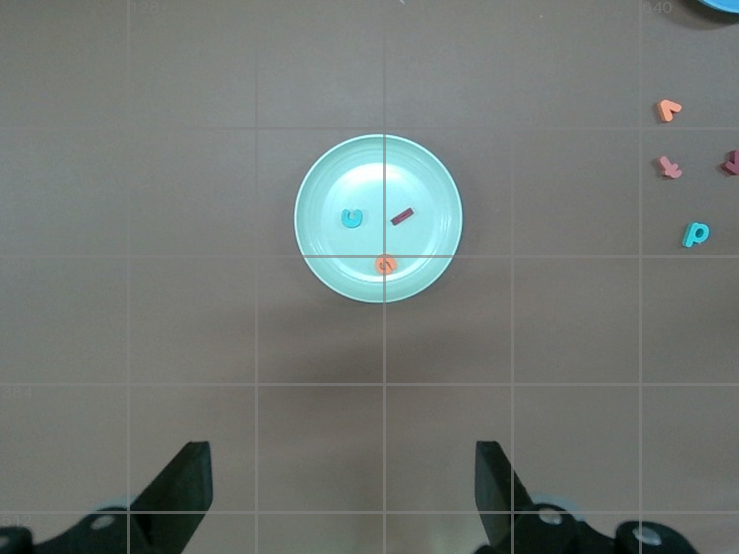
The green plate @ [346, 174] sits 535 mm from the camera.
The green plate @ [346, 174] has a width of 197 mm.
